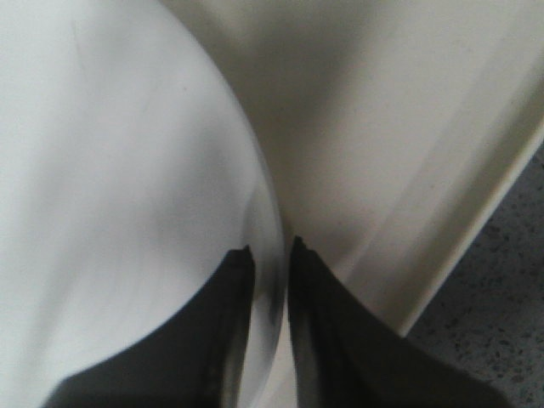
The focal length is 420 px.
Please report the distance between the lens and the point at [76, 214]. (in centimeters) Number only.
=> 14.2
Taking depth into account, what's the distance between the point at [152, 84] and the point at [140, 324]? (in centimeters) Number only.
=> 8.1
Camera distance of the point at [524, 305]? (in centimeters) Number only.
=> 12.7
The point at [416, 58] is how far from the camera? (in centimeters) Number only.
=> 11.7
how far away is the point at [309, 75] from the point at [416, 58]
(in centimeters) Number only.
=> 3.0
